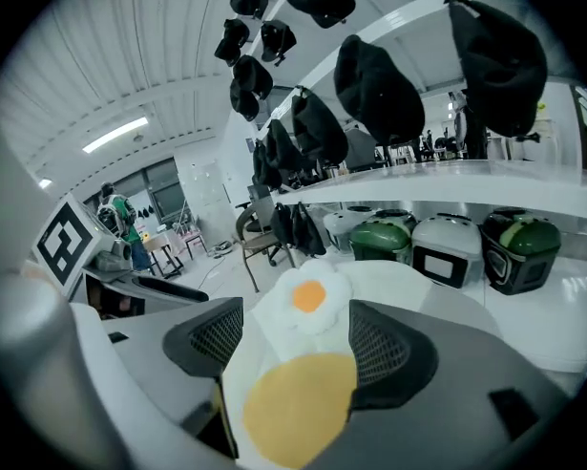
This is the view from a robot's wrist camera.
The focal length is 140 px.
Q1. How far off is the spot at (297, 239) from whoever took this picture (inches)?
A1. 26.1 inches

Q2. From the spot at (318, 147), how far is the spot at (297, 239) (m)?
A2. 0.399 meters

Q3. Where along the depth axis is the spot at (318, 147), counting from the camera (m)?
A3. 0.376 meters

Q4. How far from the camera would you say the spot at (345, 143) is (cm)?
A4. 36.1 centimeters

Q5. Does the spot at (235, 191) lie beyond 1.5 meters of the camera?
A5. yes

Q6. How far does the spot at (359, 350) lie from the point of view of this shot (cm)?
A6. 6.8 centimeters

